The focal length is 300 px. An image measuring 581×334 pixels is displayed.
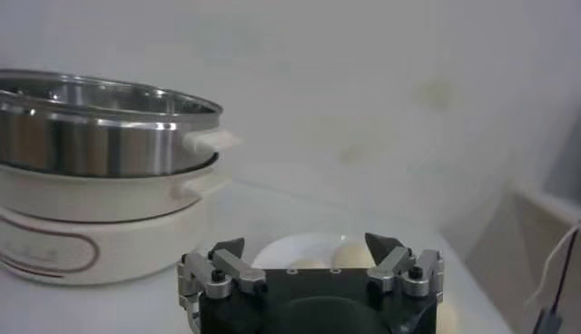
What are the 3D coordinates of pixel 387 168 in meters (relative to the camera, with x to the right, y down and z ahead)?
(0.221, -0.010, 0.702)

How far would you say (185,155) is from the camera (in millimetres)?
356

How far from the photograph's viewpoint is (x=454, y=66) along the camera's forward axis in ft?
2.056

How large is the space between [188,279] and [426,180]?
647mm

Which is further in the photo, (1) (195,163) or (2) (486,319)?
(2) (486,319)

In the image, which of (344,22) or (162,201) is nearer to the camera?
(162,201)

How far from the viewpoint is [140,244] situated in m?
0.347

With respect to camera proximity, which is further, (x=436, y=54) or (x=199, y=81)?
(x=199, y=81)

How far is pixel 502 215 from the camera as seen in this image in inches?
27.30

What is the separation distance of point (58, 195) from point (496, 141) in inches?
30.53

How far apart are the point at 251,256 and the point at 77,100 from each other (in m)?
0.380

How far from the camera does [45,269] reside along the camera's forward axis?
0.322 meters

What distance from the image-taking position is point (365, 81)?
25.99 inches

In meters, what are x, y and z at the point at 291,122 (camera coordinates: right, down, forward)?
(-0.002, -0.117, 0.707)

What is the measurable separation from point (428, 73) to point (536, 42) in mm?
209

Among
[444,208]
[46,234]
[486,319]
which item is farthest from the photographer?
[444,208]

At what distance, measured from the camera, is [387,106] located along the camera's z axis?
0.667 meters

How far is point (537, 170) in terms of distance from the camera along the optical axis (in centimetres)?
65.6

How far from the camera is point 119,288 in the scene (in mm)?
363

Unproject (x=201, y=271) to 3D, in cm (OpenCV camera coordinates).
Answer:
(-4.7, 5.1, 15.4)

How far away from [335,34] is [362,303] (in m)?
0.628

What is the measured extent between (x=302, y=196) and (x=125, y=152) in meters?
0.492

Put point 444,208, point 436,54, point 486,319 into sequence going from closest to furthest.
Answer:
1. point 486,319
2. point 436,54
3. point 444,208
